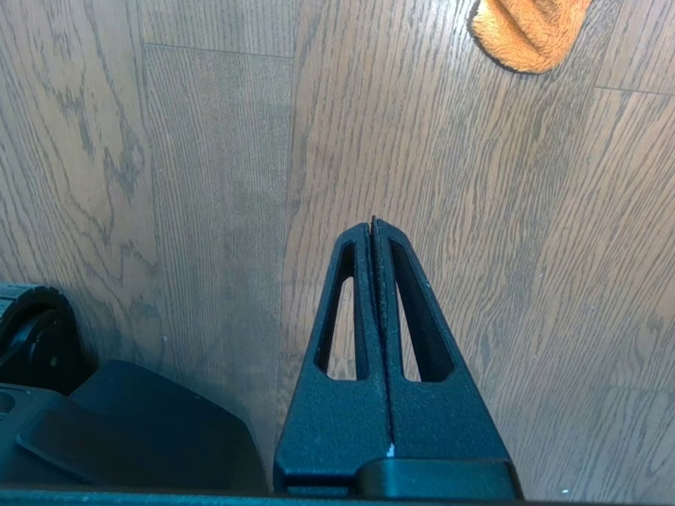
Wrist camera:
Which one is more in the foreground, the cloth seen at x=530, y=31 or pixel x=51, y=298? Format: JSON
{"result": "cloth seen at x=530, y=31"}
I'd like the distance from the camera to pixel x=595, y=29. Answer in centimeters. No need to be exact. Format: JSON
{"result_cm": 36}
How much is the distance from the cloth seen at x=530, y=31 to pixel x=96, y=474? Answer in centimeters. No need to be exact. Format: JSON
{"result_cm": 44}
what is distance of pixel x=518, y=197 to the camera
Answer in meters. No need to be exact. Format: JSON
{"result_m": 0.42}
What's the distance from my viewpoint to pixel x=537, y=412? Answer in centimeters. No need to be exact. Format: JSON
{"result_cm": 54}
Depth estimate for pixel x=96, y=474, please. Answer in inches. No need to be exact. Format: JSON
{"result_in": 12}
